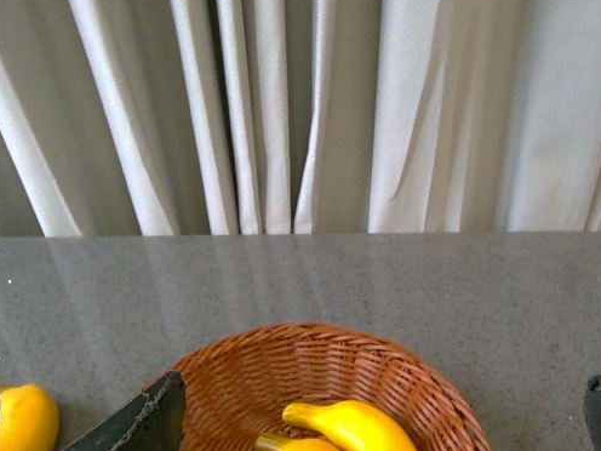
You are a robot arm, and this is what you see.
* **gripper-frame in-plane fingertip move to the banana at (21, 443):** 23.5 cm left, 19.6 cm down
